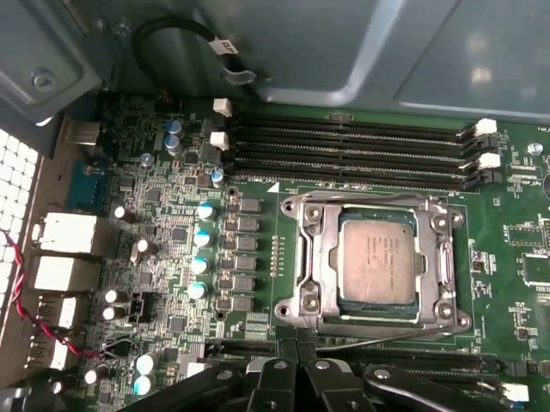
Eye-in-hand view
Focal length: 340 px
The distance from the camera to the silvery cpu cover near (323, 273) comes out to 17.4 cm.
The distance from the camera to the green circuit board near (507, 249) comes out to 18.8 cm.
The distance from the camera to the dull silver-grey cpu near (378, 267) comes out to 17.5 cm.
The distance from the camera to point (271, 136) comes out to 19.5 cm.
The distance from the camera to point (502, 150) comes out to 20.3 cm.
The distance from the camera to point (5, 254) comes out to 13.7 cm.
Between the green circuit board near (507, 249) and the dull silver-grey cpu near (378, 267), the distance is 7.8 cm.
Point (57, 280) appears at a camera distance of 14.8 cm.
